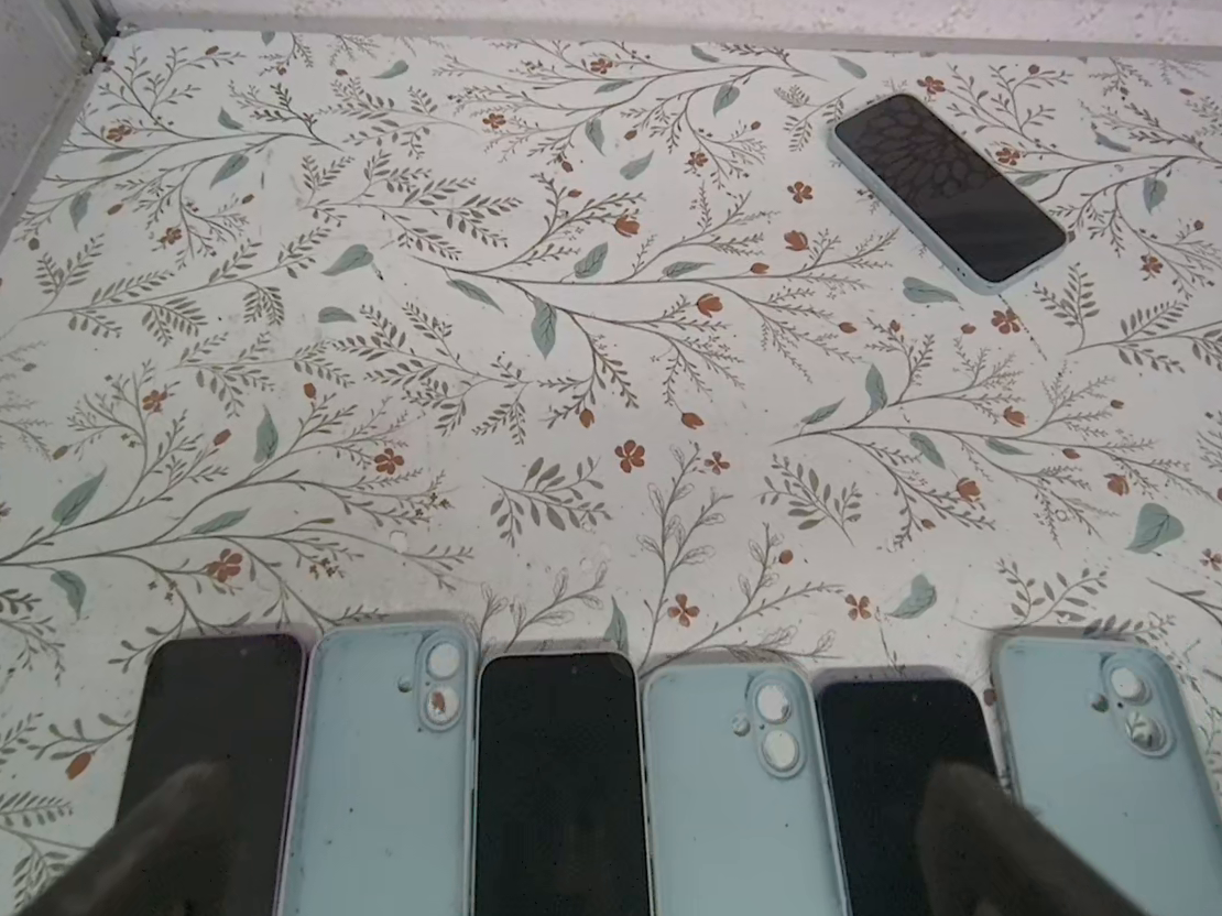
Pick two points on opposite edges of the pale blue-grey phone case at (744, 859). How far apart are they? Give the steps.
Physical size: about 7.5 cm
Endpoints: (653, 866), (836, 853)
Size in pixels = sqrt((836 - 653)^2 + (866 - 853)^2) = 183 px
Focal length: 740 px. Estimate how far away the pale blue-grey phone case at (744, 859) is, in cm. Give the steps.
Distance = focal length * physical size / size in pixels = 740 * 7.5 / 183 = 30.3 cm
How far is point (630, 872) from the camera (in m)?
0.296
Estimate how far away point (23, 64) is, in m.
0.559
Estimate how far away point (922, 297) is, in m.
0.443
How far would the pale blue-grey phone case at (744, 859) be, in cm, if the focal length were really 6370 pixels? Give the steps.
Distance = focal length * physical size / size in pixels = 6370 * 7.5 / 183 = 261.1 cm
